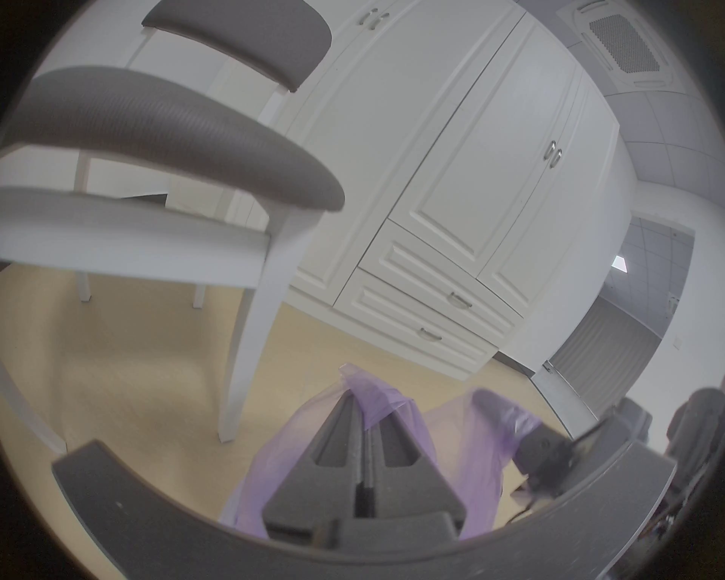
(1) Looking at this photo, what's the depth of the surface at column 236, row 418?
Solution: 0.220 m
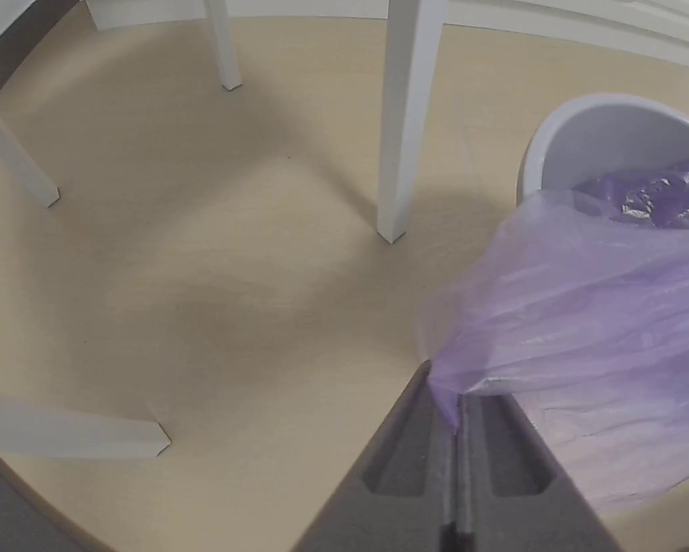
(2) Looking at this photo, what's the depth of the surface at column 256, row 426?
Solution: 0.339 m
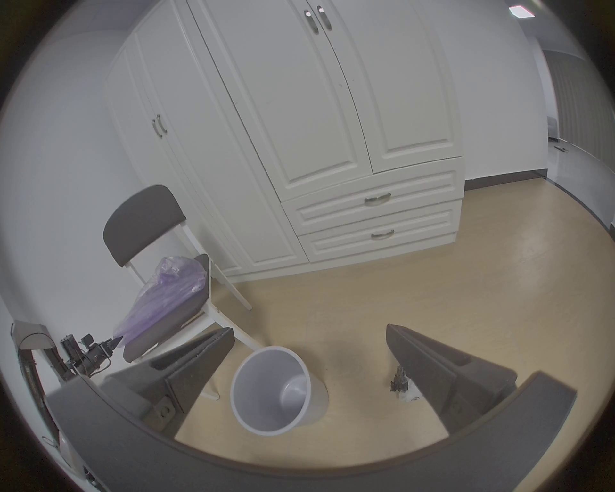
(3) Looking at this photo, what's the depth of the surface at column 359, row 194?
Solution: 0.633 m
